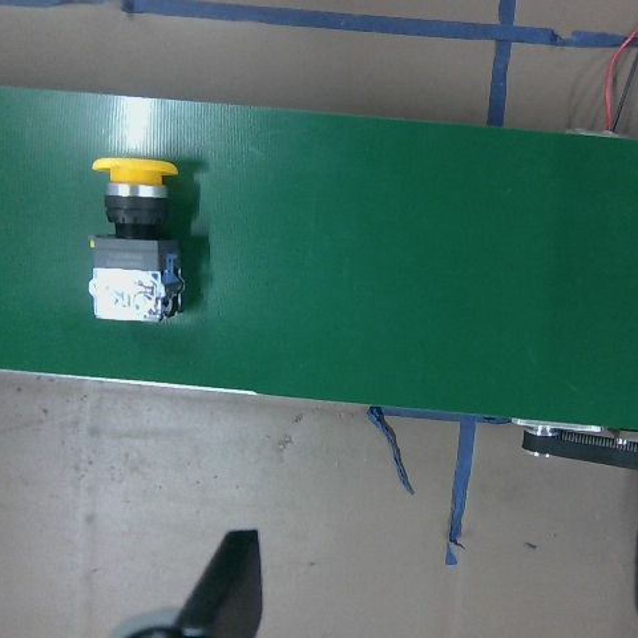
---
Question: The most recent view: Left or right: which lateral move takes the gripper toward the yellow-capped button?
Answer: left

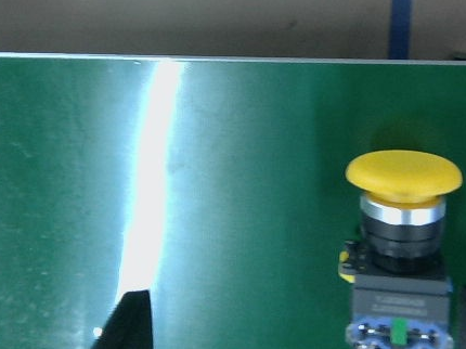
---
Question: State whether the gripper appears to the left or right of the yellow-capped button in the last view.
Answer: left

